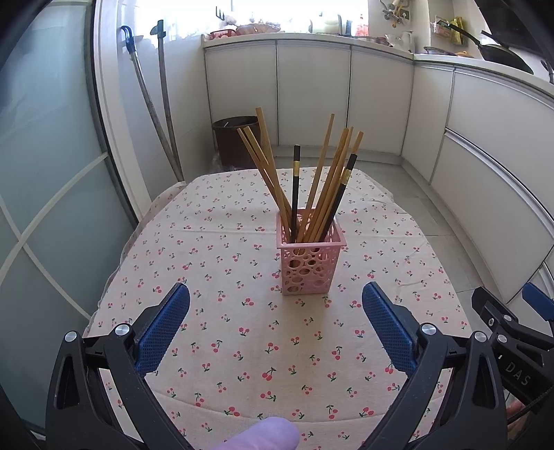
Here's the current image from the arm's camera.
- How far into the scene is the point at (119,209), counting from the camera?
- That's 38.3 centimetres.
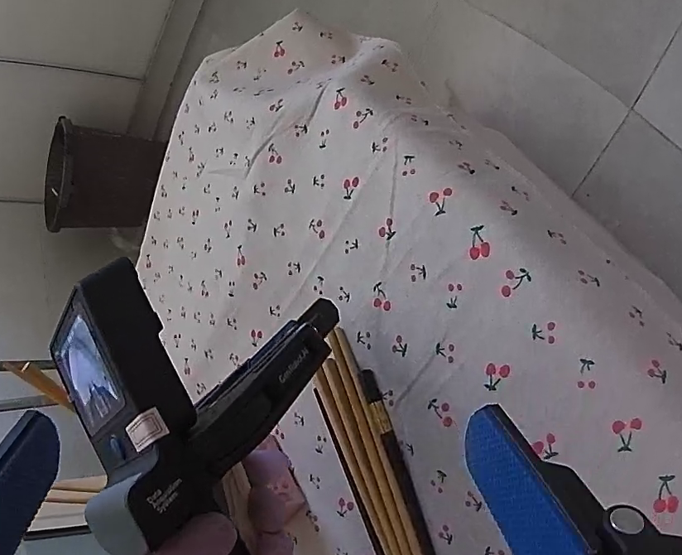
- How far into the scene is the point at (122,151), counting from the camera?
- That's 100.0 centimetres.
